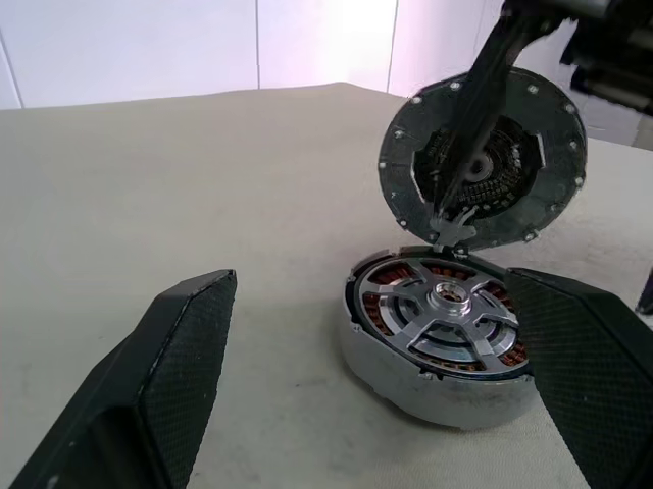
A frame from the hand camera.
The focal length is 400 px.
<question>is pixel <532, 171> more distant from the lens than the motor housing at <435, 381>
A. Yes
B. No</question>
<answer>A</answer>
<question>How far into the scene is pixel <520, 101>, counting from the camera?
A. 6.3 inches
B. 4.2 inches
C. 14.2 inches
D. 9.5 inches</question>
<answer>A</answer>
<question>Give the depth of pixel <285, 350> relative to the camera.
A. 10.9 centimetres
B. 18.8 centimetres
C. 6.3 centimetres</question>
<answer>B</answer>
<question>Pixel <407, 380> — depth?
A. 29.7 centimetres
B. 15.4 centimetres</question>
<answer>B</answer>
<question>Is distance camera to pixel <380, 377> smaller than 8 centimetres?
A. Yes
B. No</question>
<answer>B</answer>
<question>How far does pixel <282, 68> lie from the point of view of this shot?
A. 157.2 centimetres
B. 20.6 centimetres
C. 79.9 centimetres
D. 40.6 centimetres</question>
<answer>C</answer>
